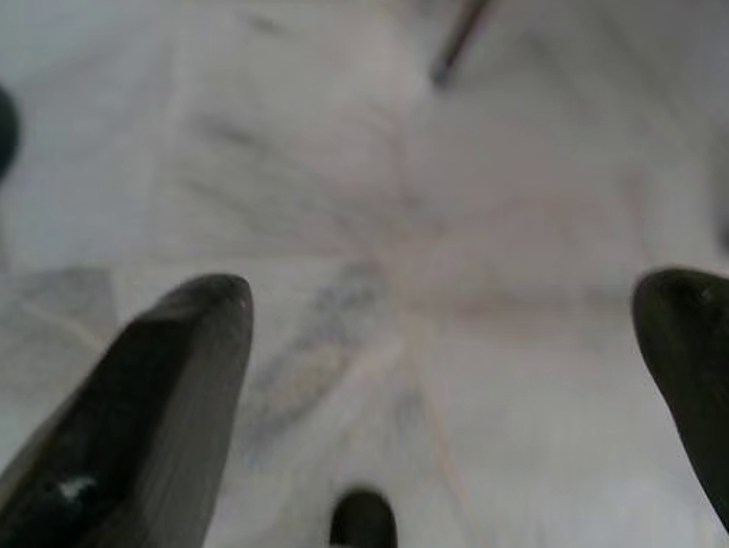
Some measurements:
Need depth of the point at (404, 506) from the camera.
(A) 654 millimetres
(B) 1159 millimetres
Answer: (A)
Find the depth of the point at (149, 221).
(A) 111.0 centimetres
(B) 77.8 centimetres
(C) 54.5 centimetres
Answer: (B)
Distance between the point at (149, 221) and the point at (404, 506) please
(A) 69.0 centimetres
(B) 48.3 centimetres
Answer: (B)
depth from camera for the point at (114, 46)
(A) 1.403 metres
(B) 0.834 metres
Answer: (B)
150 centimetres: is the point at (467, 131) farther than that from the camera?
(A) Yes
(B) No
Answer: (B)
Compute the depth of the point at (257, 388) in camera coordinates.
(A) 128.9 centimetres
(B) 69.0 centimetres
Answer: (B)
